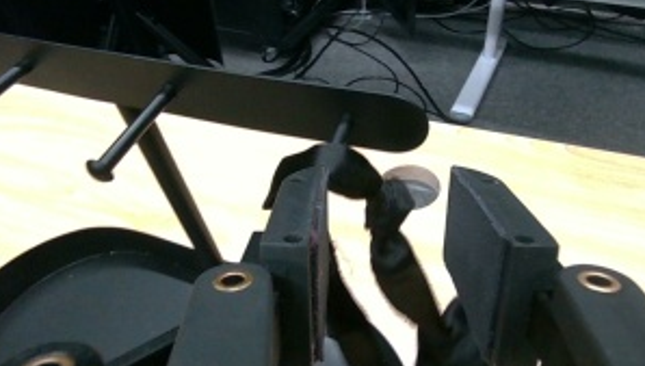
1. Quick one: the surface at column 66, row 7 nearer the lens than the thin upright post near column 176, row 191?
no
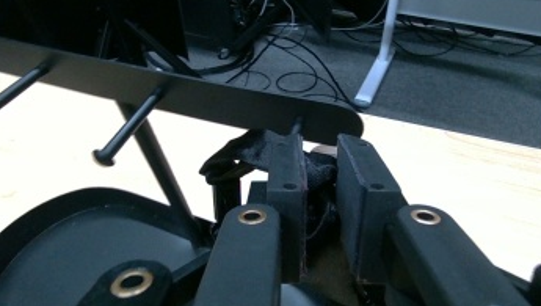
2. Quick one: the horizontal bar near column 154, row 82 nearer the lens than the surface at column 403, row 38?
yes
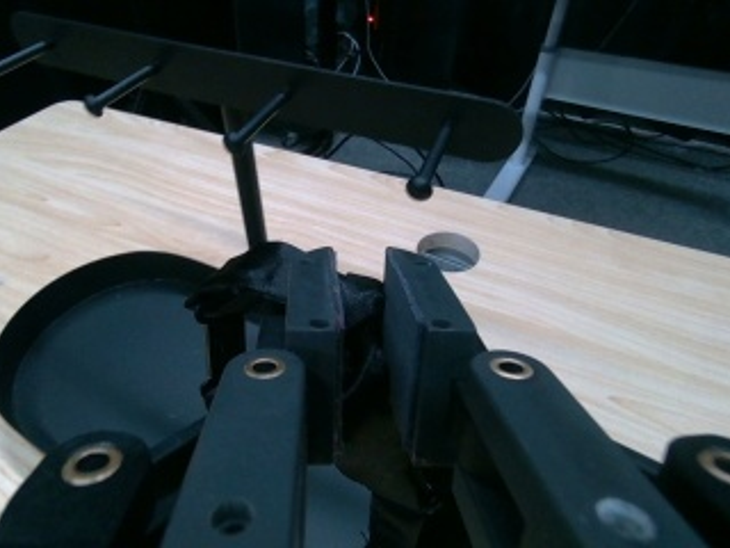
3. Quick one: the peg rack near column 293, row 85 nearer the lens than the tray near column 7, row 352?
yes
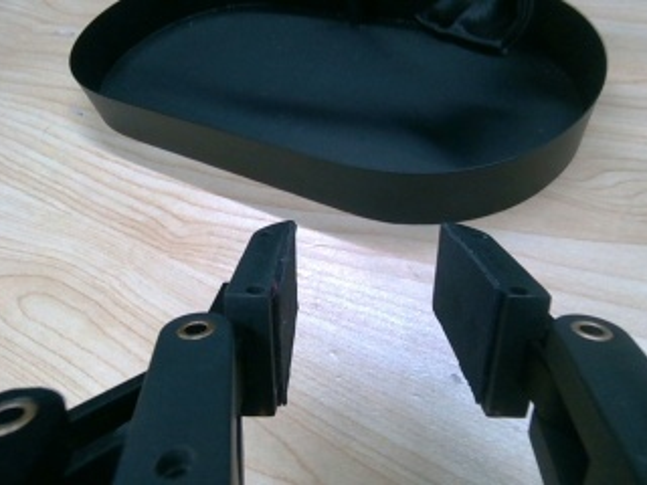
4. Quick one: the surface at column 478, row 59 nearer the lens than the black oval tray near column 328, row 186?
no
